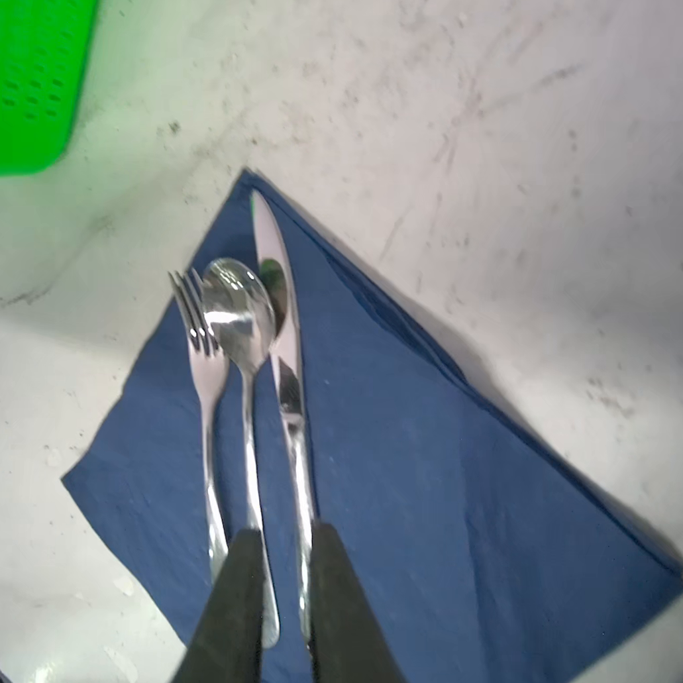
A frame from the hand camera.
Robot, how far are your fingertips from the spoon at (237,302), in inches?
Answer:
4.2in.
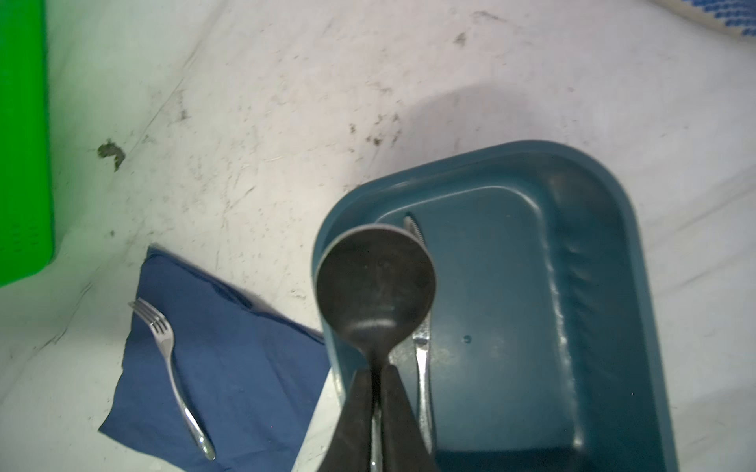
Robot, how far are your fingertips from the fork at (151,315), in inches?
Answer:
10.7in.
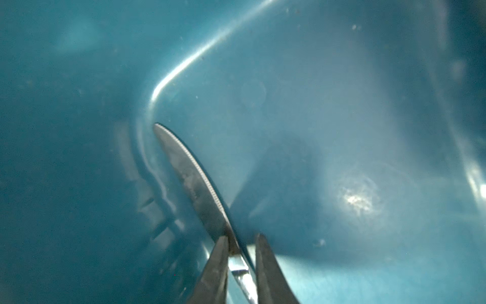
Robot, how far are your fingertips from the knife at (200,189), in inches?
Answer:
1.4in.
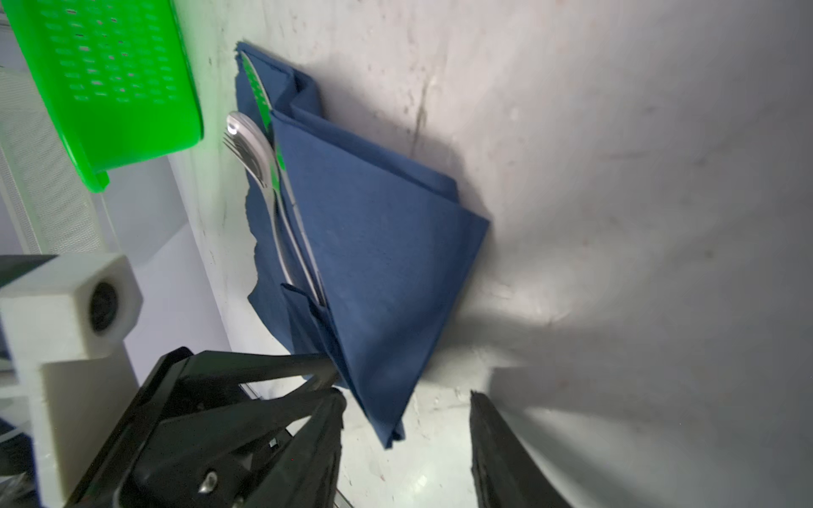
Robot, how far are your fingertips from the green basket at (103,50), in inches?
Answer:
12.9in.
